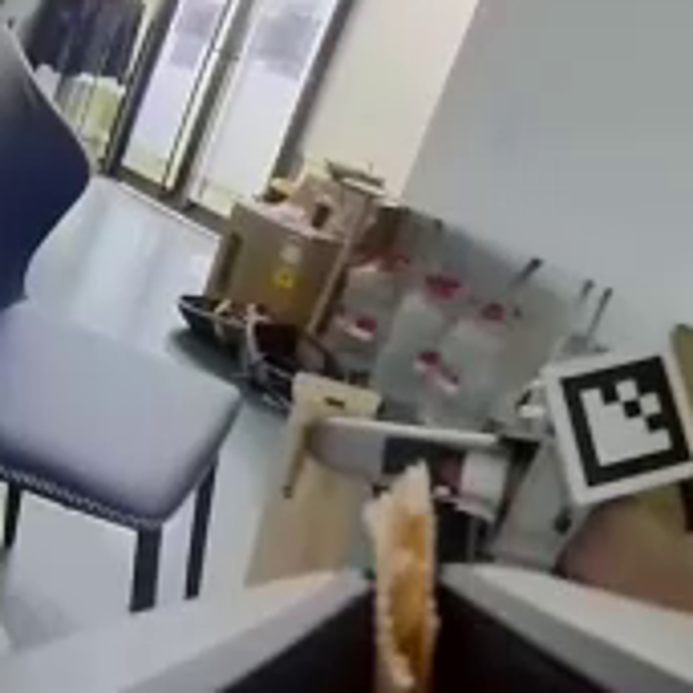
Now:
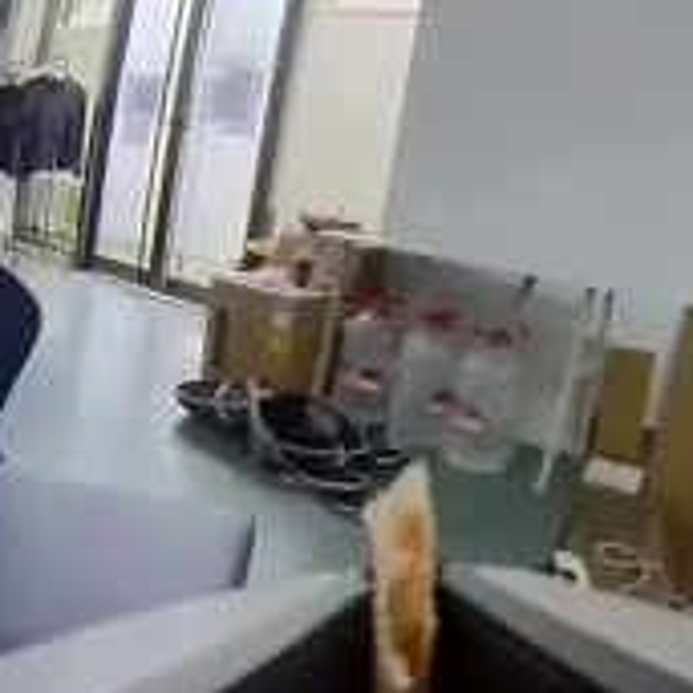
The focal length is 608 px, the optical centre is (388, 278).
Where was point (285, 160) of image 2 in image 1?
[324, 108]
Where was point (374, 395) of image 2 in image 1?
[365, 343]
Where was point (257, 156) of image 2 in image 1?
[297, 99]
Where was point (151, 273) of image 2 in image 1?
[174, 192]
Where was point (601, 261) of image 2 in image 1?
[605, 260]
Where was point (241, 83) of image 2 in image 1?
[296, 26]
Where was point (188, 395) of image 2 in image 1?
[190, 306]
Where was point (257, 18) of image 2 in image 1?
out of view
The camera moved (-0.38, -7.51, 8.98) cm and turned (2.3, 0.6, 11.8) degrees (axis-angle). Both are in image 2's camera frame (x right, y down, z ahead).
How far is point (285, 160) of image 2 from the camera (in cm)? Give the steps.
Match in image 1: (324, 108)
Lens distortion: small
Without the rotation = (324, 108) rotated by (-2.3, -0.6, -11.8) degrees = (288, 151)
Disparity in y = 151 - 160 = -9 px, too small to triangulate
Depth ≈ 344.7 cm
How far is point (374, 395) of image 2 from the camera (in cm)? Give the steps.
Match in image 1: (365, 343)
Lens distortion: small
Without the rotation = (365, 343) rotated by (-2.3, -0.6, -11.8) degrees = (375, 372)
Disparity in y = 372 - 395 = -23 px
Pixels from centre = 372 - 278 = 94 px
Depth = (focal length × move down - pixels from centre × move ahead) / disparity = (608 × (-7.51) - 94 × 8.98) / (-23) = (-4566.08 - 844.12) / (-23) = -5410.2 / (-23) = 235.2 cm
